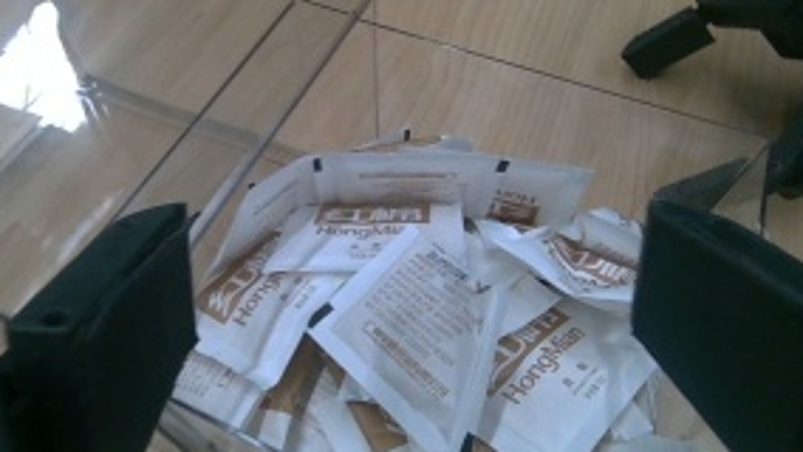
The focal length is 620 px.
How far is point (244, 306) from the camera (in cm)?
20.7
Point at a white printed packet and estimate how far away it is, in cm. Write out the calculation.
Pixel: (575, 365)
Edge pixels: (501, 338), (609, 424)
Size in the image = √((609 − 501)² + (424 − 338)²) = 138 px
Real size ≈ 3.8 cm
Depth = focal length × real size ÷ size in the image = 620 × 3.8 ÷ 138 = 17.1 cm
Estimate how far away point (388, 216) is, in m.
0.23
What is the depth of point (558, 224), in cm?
23.8
